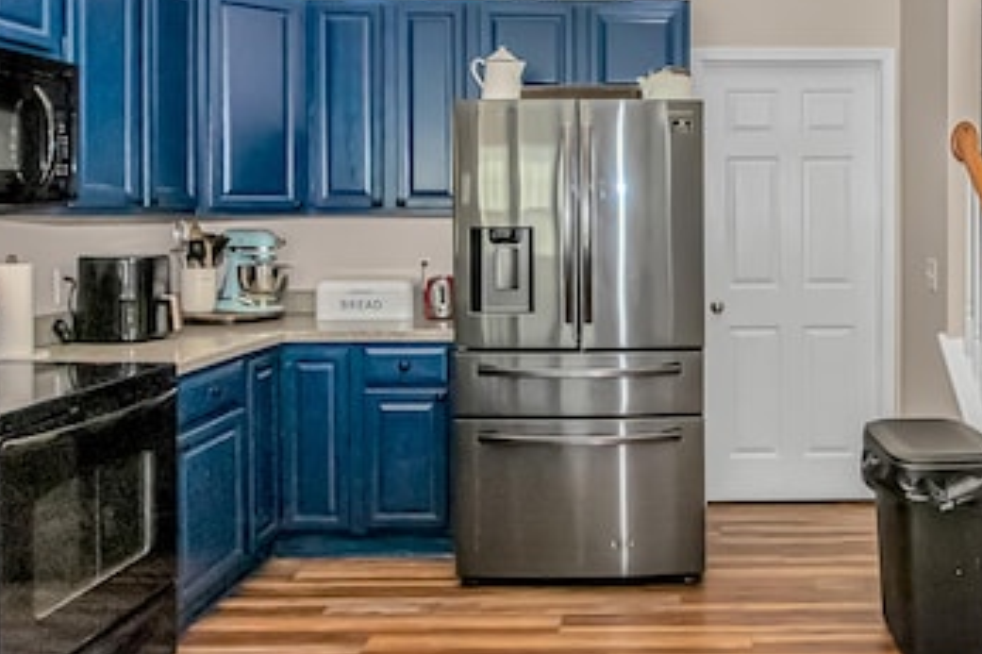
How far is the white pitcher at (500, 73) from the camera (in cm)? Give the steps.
Opposite edges: (469, 68), (525, 68)
True size ≈ 21.5 cm
Apparent size = 525 - 469 = 56 px
Focal length ≈ 1040 px
Depth = focal length · true size / apparent size = 1040 · 21.5 / 56 = 399.3 cm
